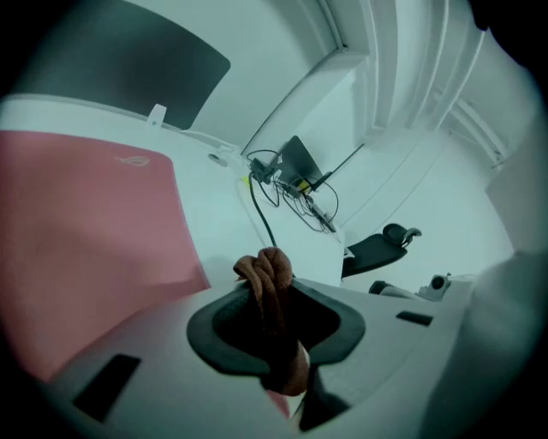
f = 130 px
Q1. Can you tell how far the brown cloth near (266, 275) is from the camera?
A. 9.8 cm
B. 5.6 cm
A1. A

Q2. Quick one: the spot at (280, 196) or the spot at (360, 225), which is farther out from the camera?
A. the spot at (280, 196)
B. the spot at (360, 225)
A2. B

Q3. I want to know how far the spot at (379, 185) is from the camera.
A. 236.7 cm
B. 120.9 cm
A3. B

